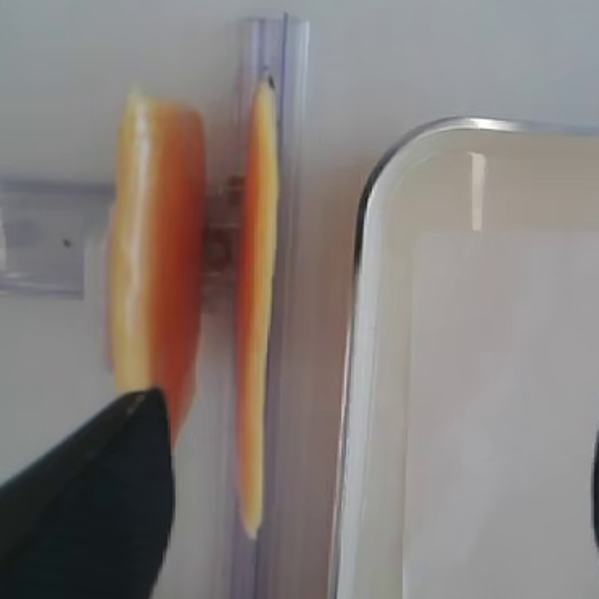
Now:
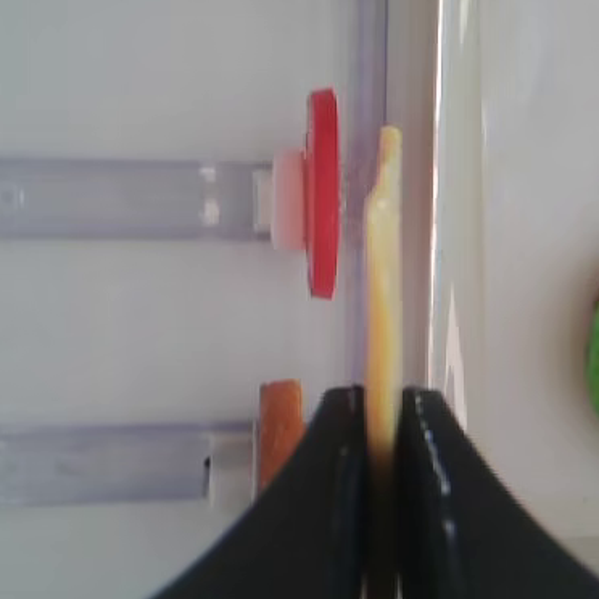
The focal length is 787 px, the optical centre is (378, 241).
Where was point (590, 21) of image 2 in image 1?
[562, 465]
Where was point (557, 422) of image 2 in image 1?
out of view
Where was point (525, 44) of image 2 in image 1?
[472, 492]
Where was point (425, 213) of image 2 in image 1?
out of view
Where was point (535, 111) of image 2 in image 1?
[479, 574]
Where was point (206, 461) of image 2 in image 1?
out of view
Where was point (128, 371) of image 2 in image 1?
out of view
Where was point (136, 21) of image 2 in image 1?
out of view
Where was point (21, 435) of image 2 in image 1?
out of view
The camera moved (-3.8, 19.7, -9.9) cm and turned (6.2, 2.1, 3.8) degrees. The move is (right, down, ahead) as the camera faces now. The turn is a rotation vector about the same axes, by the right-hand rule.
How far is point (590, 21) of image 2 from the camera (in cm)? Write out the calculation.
In image 1: (562, 465)
Lens distortion: small
With the camera's turn undone = (562, 465) rotated by (-6.2, -2.1, -3.8) degrees = (556, 546)
Parallax in y = 546 - 21 = 525 px
Pixels from centre = 546 - 241 = 305 px
Depth = (focal length × move down - pixels from centre × move ahead) / parallax = (787 × 19.7 - 305 × (-9.9)) / 525 = (15503.9 - (-3019.5)) / 525 = 18523.4 / 525 = 35.3 cm
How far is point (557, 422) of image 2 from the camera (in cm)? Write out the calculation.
In image 1: out of view, so can't triangulate
Depth ≈ 36.9 cm
